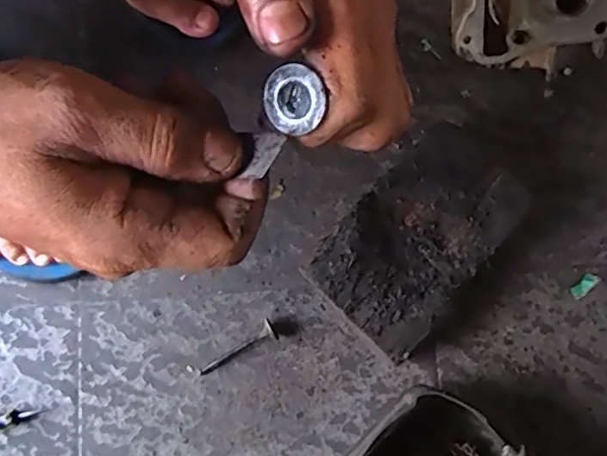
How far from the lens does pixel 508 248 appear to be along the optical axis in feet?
1.650

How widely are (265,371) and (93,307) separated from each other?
0.156m

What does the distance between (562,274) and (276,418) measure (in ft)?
0.893

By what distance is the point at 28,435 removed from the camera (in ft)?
1.553

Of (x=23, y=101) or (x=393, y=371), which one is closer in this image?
(x=23, y=101)

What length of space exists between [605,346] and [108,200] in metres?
0.443

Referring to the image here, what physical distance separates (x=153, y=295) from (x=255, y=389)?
11.8cm

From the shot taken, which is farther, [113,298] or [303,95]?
[113,298]

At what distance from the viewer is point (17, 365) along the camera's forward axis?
1.590ft

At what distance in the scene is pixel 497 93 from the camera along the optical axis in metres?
0.523

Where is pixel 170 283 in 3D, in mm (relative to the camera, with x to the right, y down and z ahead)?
(-114, 48, 498)

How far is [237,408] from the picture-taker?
47.7 cm

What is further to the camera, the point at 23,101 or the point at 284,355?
the point at 284,355

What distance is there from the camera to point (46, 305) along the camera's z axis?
1.615ft

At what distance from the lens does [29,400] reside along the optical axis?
0.477m

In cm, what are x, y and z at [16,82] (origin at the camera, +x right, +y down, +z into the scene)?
(-9.4, -4.8, 19.0)

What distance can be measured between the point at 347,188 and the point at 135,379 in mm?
242

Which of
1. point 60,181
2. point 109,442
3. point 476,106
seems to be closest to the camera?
point 60,181

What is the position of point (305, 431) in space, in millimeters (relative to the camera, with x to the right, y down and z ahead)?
(2, 166, 473)

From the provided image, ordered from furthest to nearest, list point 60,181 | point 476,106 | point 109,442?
point 476,106
point 109,442
point 60,181

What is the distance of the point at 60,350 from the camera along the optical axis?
48.7cm

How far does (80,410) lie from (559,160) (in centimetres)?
46.3

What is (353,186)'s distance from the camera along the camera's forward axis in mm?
512
